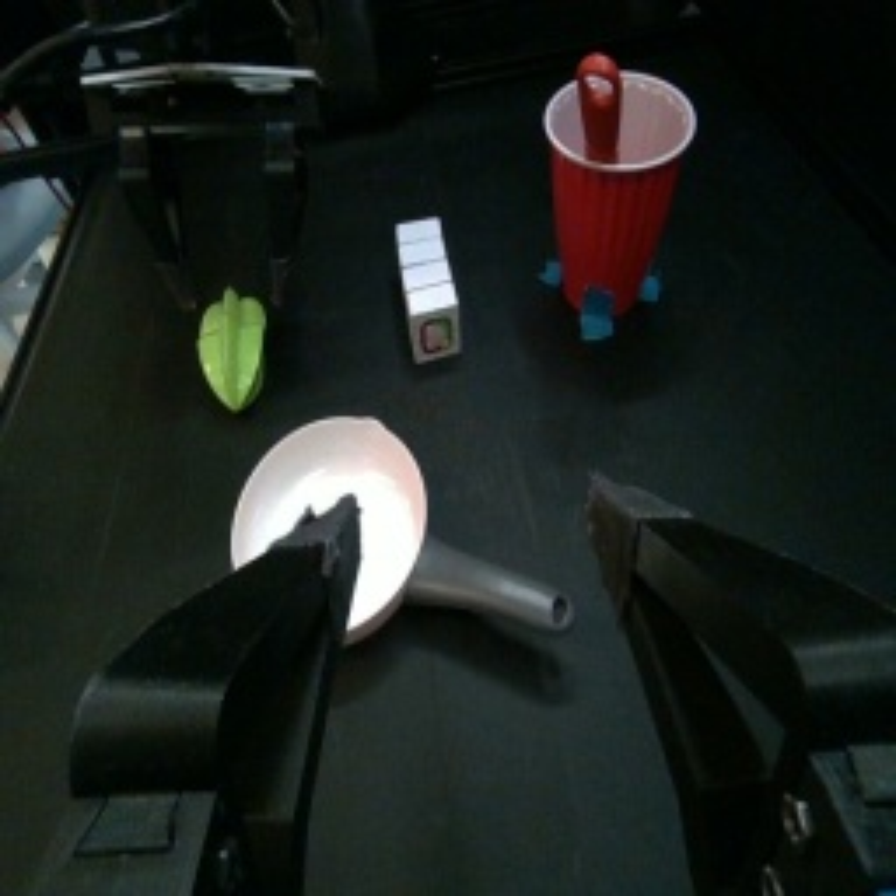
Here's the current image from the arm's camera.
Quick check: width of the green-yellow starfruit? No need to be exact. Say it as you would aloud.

forty-nine millimetres

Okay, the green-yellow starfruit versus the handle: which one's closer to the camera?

the handle

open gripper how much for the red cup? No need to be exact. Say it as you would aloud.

seventy-nine millimetres

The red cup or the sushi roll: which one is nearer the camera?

the red cup

